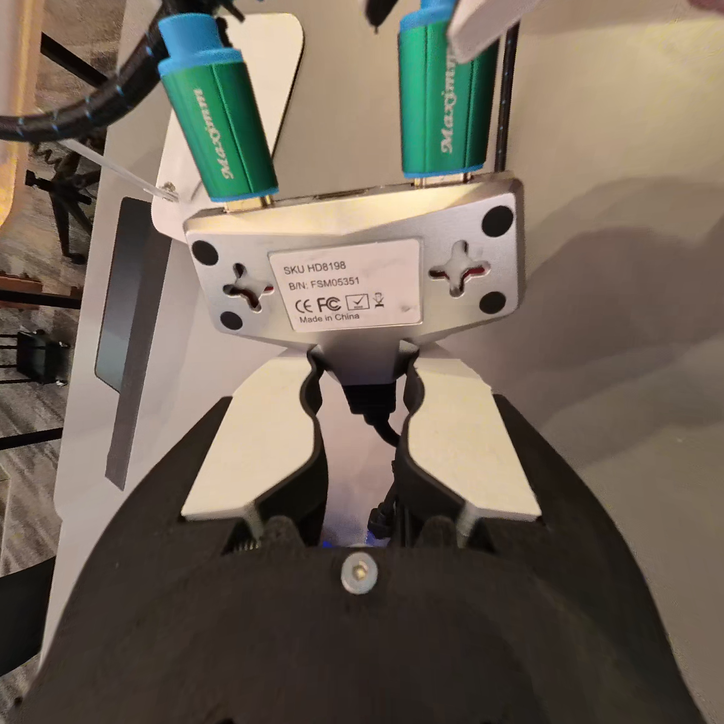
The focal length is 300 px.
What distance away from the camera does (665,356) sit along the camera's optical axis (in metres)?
0.17

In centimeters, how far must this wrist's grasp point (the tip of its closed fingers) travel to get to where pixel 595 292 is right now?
15.4

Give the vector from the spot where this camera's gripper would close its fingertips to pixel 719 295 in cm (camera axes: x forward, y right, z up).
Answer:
(2.1, 19.2, 2.5)

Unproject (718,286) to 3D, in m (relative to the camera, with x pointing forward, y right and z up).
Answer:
(0.164, 0.192, 0.041)

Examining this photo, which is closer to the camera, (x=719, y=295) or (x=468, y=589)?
(x=468, y=589)

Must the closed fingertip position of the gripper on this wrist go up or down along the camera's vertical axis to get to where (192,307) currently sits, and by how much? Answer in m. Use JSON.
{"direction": "up", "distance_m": 0.052}

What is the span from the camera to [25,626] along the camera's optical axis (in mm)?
752

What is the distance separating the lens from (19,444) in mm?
1275

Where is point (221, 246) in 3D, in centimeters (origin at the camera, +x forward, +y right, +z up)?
(8.5, -3.9, 3.2)

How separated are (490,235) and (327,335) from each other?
5.5 centimetres

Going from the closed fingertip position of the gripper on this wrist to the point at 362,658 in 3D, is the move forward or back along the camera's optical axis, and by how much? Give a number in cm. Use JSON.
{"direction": "back", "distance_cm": 10.2}

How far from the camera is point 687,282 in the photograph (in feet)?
0.55

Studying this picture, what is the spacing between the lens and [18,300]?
1.37 metres

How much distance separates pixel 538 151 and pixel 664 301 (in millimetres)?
120

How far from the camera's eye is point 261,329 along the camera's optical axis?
100mm

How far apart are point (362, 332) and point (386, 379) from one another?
0.02 meters

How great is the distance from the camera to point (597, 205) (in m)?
0.18

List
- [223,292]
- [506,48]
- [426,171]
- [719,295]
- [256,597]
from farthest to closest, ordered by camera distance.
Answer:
[506,48], [719,295], [223,292], [426,171], [256,597]

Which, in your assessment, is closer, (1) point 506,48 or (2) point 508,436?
(2) point 508,436

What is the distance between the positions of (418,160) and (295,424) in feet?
0.24

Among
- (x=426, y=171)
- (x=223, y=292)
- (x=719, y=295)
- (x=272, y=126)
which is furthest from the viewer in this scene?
(x=272, y=126)

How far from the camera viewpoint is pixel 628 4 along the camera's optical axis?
0.18 metres

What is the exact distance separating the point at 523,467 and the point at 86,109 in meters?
0.14

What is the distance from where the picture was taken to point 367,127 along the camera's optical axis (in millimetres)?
249

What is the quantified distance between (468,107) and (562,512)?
0.09m

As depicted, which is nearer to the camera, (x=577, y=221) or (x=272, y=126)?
(x=577, y=221)

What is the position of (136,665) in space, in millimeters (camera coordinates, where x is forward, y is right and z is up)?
(40, -30, -40)
